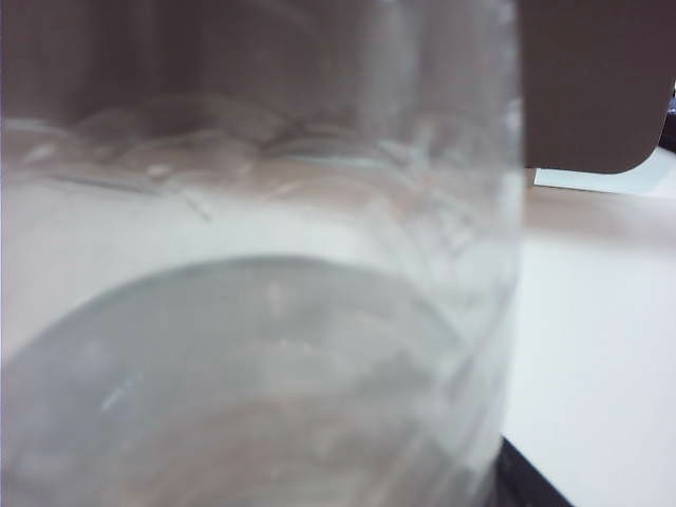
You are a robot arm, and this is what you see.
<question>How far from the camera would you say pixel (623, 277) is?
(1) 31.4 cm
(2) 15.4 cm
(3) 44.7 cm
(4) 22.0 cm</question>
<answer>(1)</answer>
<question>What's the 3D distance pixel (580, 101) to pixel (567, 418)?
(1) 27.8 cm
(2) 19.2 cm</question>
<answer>(1)</answer>
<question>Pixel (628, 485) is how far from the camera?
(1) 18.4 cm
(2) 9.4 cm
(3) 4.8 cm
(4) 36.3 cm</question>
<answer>(1)</answer>
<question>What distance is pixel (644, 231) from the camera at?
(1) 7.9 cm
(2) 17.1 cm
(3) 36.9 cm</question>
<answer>(3)</answer>
